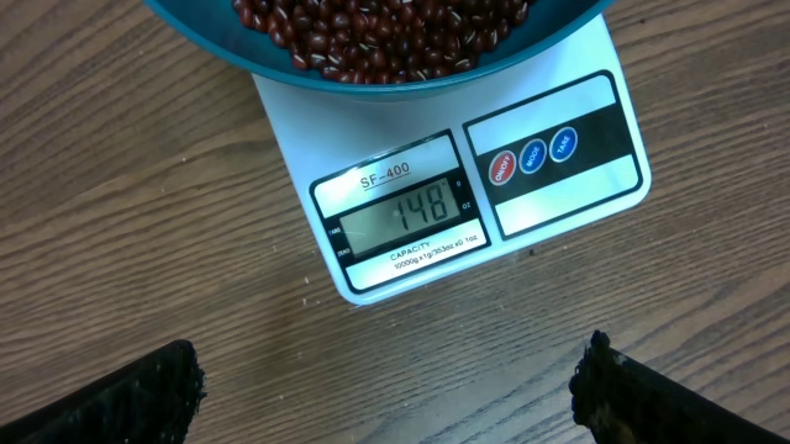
Input: What lateral correction lines the TCP up with the display at (407, 216) in millimeters?
Output: 6 right
Input: find the forward offset of the display at (407, 216) from the fingertips along the gripper's pointing direction
[millimeters]
Output: 94
